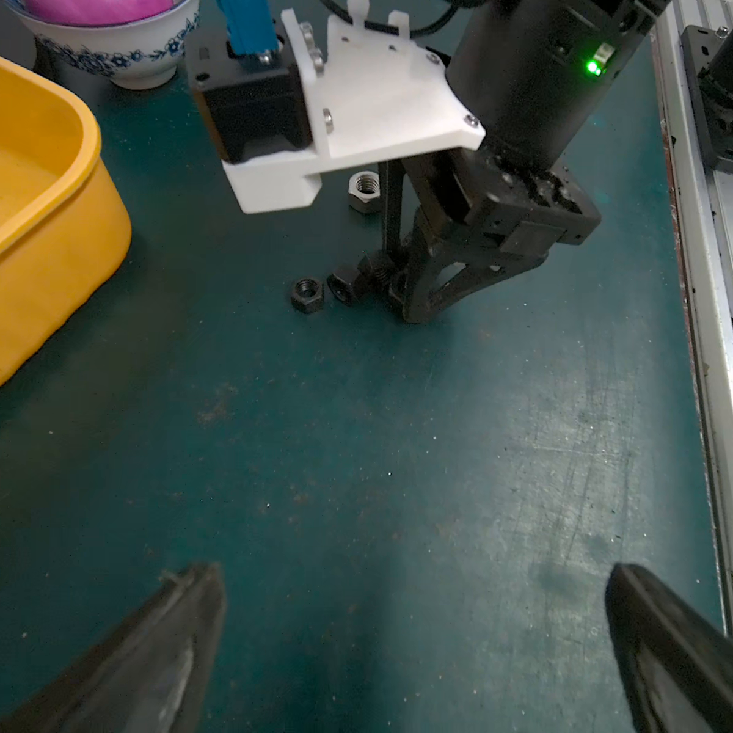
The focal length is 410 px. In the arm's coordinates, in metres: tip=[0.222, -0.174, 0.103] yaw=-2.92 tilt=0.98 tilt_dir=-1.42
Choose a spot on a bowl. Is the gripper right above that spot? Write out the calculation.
Bowl: pixel (134, 52)
Going straight down, the gripper lands at: (393, 592)
Gap right in the image ~ -0.169 m
Gap up in the image ~ 0.278 m
Image right, in the arm's axes = (cos(yaw), sin(yaw)) = (cos(-2.92), sin(-2.92)) = (-0.976, -0.220)
Image up, in the arm's axes = (-sin(yaw), cos(yaw)) = (0.220, -0.976)
Move = gap right * image right + gap up * image up = -0.169 * (-0.976, -0.220) + 0.278 * (0.220, -0.976) = (0.226, -0.234) m
New position = tip + move = (0.222, -0.174) + (0.226, -0.234) = (0.448, -0.408) m
Distance to move = sqrt(0.226**2 + (-0.234)**2) = 0.325 m
Lined up (within 0.02 m)? 0.325 >= 0.02, so no
